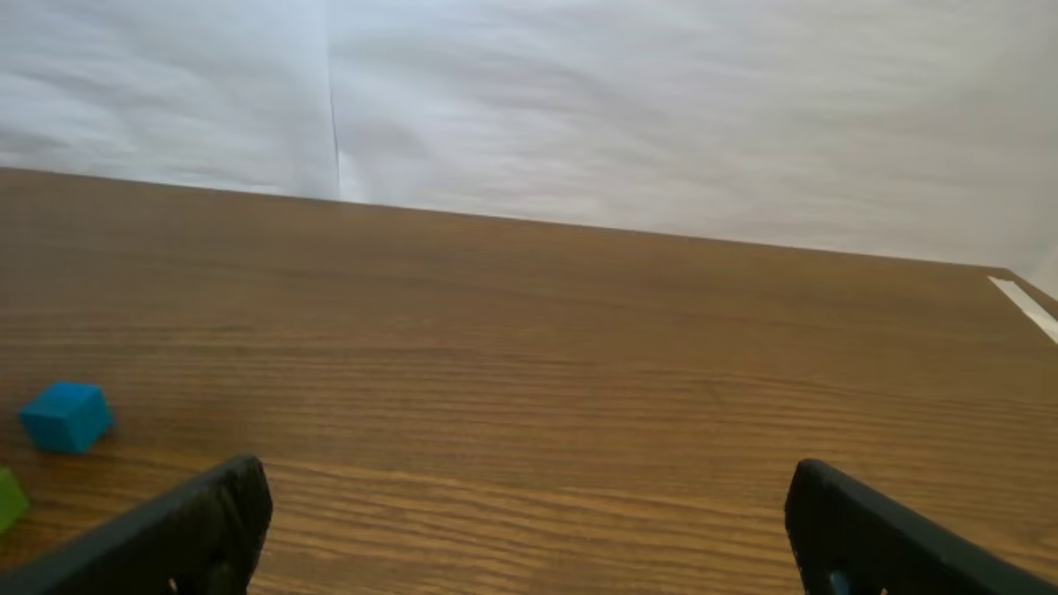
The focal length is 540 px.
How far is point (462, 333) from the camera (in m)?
0.44
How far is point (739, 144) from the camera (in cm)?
58.5
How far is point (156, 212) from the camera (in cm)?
57.2
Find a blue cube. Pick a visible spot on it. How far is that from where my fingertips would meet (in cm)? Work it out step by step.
Where the fingertips would meet: pixel (528, 469), depth: about 9.9 cm
Blue cube: pixel (68, 418), depth: about 29.1 cm
Forward = object depth - fingertip depth = 29.1 - 9.9 = 19.2 cm
Right of the fingertips: about -24.8 cm
Down from the fingertips: about 3.2 cm
Total distance = sqrt(forward^2 + right^2 + down^2) = sqrt(19.2^2 + (-24.8)^2 + 3.2^2) = 31.5 cm
